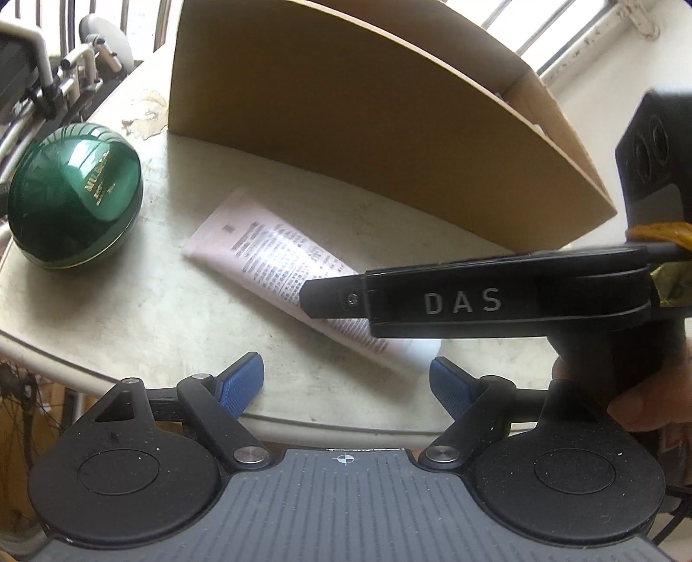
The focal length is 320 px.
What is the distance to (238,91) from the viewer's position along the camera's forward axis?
0.145 m

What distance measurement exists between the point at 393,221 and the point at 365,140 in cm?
6.3

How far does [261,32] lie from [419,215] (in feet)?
0.561

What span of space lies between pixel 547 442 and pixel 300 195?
185mm

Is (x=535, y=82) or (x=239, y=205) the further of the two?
(x=535, y=82)

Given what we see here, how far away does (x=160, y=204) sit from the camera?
155 millimetres

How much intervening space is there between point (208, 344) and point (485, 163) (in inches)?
7.78

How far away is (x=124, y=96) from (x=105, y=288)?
0.160 m

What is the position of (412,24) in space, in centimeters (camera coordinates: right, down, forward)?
(7.6, -32.6, 29.8)

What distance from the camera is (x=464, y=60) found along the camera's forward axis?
1.103 feet

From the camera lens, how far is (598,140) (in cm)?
52.4

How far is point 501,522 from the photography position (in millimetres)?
41

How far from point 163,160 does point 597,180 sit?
343 millimetres

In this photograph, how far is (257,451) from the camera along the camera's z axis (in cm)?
6.3

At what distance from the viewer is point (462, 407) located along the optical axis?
10.7 centimetres

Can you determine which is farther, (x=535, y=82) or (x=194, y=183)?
(x=535, y=82)

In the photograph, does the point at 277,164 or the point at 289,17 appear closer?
the point at 289,17

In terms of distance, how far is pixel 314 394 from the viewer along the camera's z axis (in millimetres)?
153

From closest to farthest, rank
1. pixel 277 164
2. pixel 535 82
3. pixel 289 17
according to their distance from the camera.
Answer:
1. pixel 289 17
2. pixel 277 164
3. pixel 535 82

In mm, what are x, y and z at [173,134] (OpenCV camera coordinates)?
(-115, -100, 170)

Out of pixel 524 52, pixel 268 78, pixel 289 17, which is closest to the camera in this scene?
pixel 289 17

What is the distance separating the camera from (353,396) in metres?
0.161

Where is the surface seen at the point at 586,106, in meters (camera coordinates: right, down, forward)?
(0.572, -0.442, 0.538)
